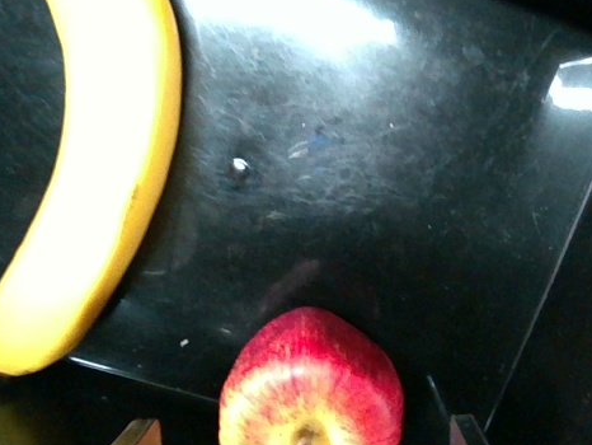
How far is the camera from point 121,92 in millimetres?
177

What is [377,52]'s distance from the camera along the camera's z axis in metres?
0.20

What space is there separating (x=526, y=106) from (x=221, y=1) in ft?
0.44

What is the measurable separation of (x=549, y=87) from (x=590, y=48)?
0.02 meters

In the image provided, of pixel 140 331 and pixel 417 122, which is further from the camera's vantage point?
pixel 140 331

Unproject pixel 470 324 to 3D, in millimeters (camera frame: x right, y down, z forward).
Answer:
(83, 49, 225)

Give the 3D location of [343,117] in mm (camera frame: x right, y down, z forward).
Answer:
(20, -44, 209)

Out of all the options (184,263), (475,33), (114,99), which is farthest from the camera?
(184,263)

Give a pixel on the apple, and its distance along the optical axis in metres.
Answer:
(309, 410), 0.173 metres

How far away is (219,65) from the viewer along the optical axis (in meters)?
0.21

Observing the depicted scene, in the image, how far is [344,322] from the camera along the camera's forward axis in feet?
0.71

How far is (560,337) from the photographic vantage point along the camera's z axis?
20.1 cm

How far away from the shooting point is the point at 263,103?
0.21 meters

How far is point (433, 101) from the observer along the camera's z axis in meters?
0.21

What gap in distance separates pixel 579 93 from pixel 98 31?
0.621 ft

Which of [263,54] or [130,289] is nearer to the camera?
[263,54]

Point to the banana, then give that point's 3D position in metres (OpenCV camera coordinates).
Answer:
(88, 149), at (-0.073, -0.026, 0.181)

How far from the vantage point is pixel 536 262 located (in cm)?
21.7

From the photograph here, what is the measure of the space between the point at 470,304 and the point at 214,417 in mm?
131
